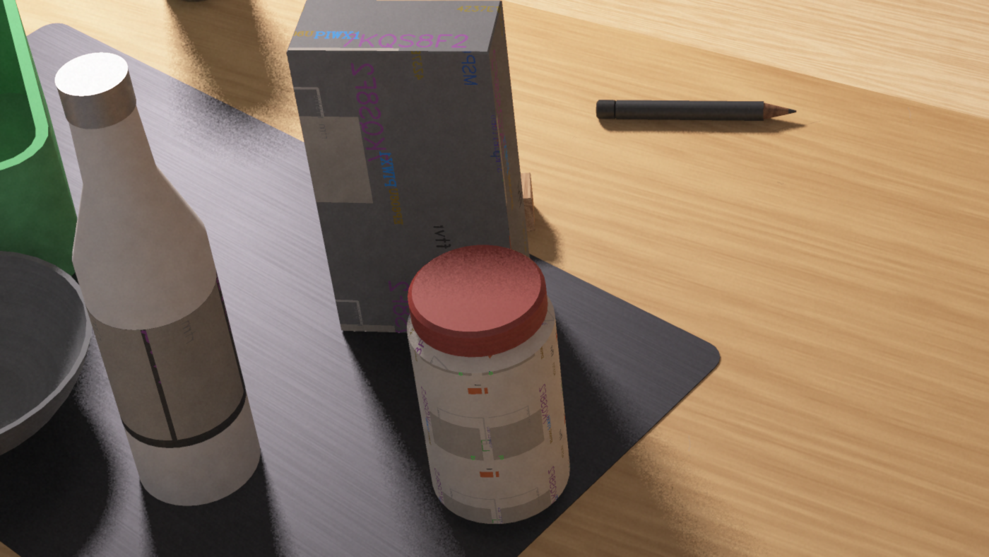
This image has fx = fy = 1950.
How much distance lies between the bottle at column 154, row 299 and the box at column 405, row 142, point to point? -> 15.0 centimeters.
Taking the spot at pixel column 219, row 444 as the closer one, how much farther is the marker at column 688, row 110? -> 20.2 centimeters.
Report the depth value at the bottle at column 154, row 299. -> 84.6 centimeters.
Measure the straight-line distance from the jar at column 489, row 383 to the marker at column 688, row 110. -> 33.1 centimeters.
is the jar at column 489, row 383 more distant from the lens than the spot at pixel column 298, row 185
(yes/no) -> No.
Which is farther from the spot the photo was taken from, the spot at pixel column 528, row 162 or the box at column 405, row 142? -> The spot at pixel column 528, row 162.
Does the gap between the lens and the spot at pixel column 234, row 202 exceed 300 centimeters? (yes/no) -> No.
